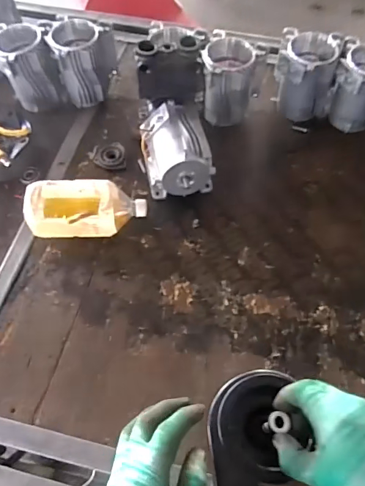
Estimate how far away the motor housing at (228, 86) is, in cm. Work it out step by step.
Endpoints: (228, 36), (228, 126)
Physical size: about 18.6 cm
Apparent size = 126 - 36 = 90 px
Focal length: about 410 px
Distance = focal length * physical size / apparent size = 410 * 18.6 / 90 = 84.7 cm
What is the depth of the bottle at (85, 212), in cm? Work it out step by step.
Endpoints: (22, 208), (147, 208)
Physical size: about 22.8 cm
Apparent size = 147 - 22 = 125 px
Distance = focal length * physical size / apparent size = 410 * 22.8 / 125 = 74.8 cm
